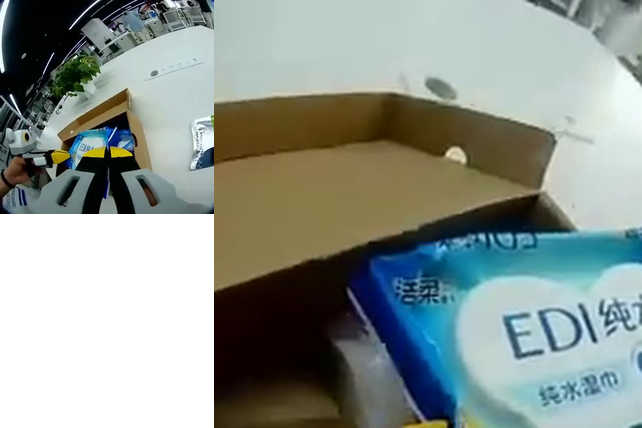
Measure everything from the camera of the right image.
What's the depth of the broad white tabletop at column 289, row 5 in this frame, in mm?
I'd say 497 mm.
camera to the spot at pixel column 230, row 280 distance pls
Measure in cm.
Roughly 14.9 cm from the viewpoint.
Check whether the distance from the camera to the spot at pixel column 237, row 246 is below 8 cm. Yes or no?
no
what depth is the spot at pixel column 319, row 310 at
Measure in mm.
That's 204 mm.
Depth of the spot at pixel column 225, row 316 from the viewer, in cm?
Maybe 16.0 cm.
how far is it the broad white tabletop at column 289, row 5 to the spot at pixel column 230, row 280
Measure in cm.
46.2 cm
